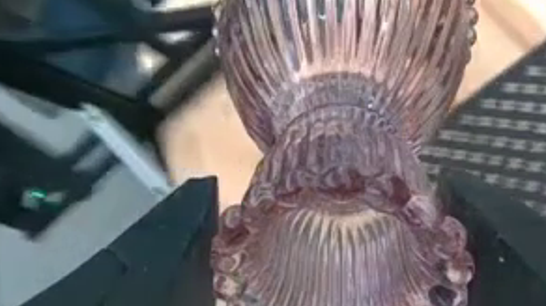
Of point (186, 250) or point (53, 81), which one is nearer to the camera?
point (186, 250)

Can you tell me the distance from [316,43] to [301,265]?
4.8cm

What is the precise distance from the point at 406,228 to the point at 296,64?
1.82 inches

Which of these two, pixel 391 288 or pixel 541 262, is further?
pixel 391 288

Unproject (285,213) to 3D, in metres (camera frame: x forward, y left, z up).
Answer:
(0.091, -0.002, -0.009)

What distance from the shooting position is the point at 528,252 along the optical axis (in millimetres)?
73

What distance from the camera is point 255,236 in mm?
90

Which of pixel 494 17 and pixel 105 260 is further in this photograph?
pixel 494 17

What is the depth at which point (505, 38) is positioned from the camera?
52.2 centimetres

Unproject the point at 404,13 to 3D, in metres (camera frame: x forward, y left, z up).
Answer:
(0.125, -0.028, 0.029)

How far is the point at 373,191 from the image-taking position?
8.4 cm

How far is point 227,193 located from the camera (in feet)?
2.26

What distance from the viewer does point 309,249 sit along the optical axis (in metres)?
0.09

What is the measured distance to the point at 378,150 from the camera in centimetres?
9.1

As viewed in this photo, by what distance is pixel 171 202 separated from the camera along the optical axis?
91 millimetres

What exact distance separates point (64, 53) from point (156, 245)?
626 mm

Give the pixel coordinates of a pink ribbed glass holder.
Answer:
(341,51)
